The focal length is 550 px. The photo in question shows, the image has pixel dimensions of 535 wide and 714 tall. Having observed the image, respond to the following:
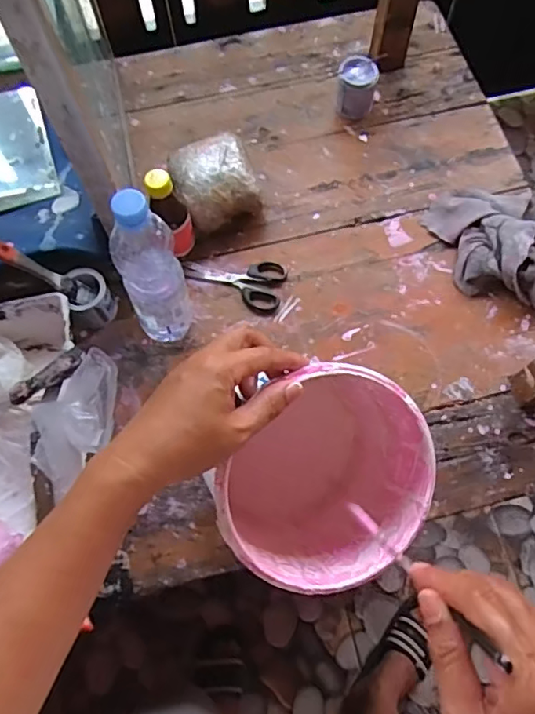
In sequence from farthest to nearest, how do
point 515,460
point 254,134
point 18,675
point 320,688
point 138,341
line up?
point 320,688, point 254,134, point 138,341, point 515,460, point 18,675

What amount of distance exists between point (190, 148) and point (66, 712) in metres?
1.20

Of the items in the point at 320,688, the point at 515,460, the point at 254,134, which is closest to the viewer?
the point at 515,460

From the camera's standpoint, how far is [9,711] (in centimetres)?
30.5

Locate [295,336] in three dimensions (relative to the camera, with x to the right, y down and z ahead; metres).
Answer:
(0.036, -0.027, 0.699)

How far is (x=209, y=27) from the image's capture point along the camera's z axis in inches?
50.15

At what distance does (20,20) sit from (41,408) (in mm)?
358

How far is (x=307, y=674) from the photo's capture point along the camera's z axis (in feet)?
3.93

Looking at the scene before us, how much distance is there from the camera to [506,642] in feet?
0.87

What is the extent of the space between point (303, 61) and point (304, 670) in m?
1.20

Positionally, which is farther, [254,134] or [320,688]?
[320,688]

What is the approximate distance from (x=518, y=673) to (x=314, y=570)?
0.23m

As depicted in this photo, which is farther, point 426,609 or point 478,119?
point 478,119

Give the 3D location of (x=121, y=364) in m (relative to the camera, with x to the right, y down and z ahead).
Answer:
(-0.184, 0.009, 0.690)

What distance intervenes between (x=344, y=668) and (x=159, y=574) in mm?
785

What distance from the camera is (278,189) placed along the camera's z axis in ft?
2.57

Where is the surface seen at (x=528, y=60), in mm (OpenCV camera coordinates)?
(895, -1016, 1883)

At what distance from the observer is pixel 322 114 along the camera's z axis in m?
0.82

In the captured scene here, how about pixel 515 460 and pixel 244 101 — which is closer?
pixel 515 460

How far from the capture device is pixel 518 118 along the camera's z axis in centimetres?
172.8

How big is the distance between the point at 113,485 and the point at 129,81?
0.73 metres

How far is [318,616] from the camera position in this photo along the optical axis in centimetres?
123.7

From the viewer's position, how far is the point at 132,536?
62.0cm
